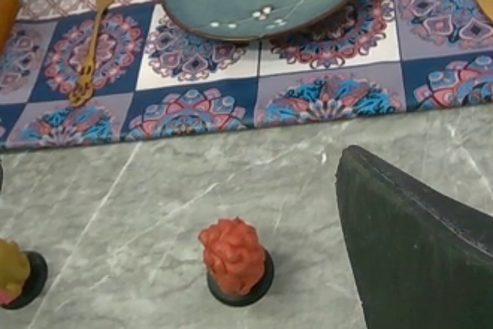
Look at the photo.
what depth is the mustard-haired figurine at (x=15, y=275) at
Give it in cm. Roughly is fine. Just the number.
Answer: 43
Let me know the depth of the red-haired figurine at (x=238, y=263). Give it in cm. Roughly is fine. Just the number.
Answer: 35
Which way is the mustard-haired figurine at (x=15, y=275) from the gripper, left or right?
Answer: left
